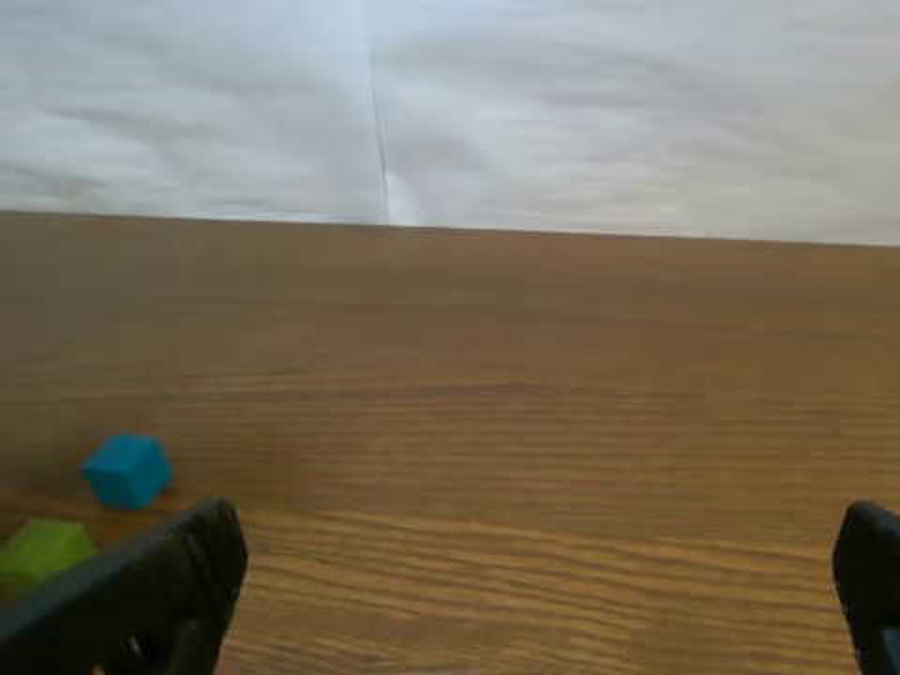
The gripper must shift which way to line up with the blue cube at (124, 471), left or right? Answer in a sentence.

From the hand's current position, the blue cube at (124, 471) is to the left.

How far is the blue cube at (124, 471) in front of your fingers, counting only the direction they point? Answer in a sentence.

Depth-wise, along the approach, the blue cube at (124, 471) lies in front of the fingers by 16.9 centimetres.

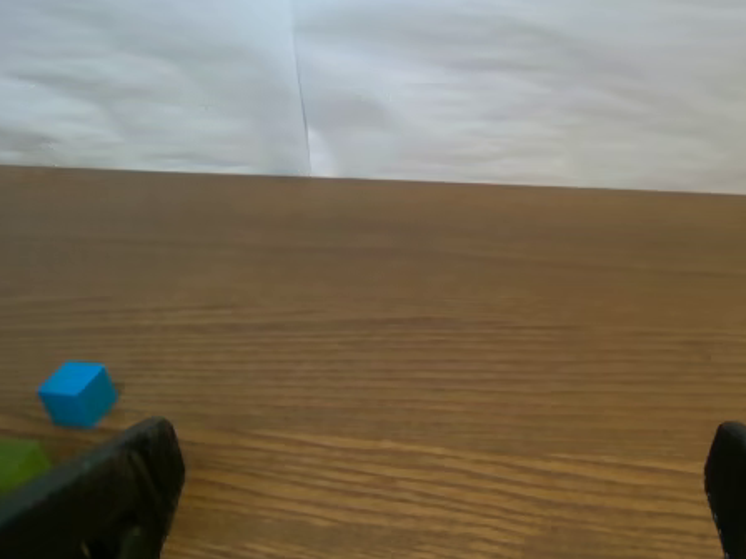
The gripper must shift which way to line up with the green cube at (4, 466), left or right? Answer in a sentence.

From the hand's current position, the green cube at (4, 466) is to the left.

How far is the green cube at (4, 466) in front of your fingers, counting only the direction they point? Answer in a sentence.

Depth-wise, along the approach, the green cube at (4, 466) lies in front of the fingers by 11.4 centimetres.

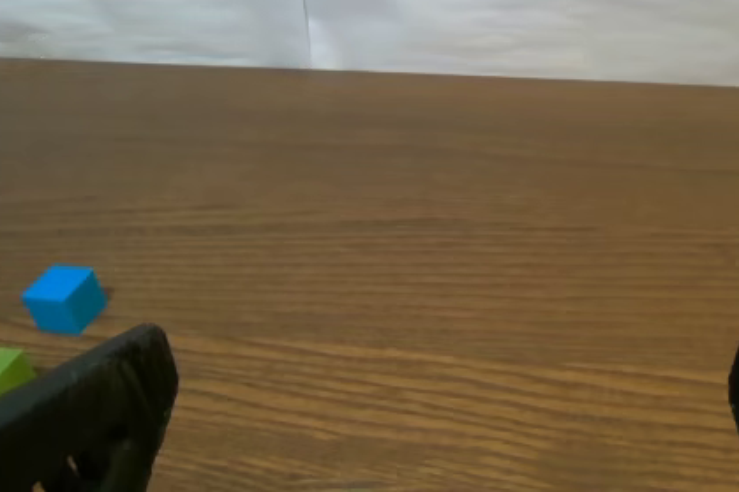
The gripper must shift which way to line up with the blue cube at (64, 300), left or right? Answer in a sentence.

From the hand's current position, the blue cube at (64, 300) is to the left.

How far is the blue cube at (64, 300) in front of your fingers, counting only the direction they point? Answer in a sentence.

Depth-wise, along the approach, the blue cube at (64, 300) lies in front of the fingers by 16.9 centimetres.

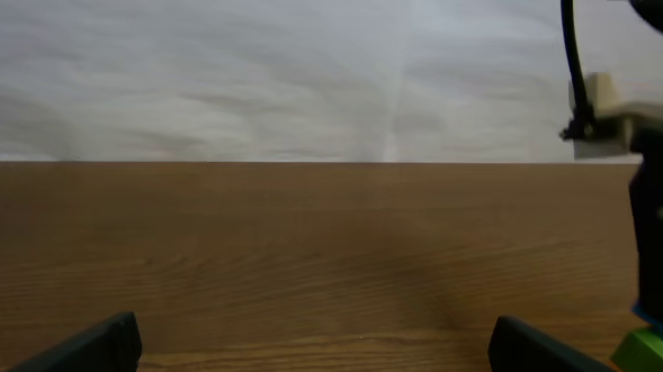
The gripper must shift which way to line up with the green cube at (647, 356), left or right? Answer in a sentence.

From the hand's current position, the green cube at (647, 356) is to the right.

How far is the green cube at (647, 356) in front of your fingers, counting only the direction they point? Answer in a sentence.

Depth-wise, along the approach, the green cube at (647, 356) lies in front of the fingers by 9.8 centimetres.

